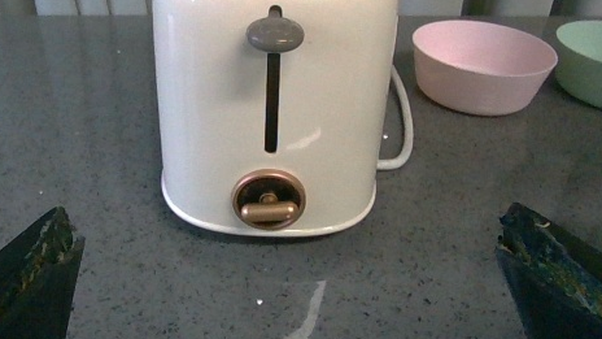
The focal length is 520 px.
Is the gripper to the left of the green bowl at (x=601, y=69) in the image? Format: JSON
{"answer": true}
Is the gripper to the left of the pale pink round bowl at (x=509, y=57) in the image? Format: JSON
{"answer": true}
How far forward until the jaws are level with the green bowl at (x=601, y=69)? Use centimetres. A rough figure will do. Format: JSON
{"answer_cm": 30}
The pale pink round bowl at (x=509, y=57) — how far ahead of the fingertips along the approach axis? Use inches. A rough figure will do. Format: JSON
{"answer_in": 14}
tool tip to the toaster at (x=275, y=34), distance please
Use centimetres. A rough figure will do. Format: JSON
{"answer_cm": 11}
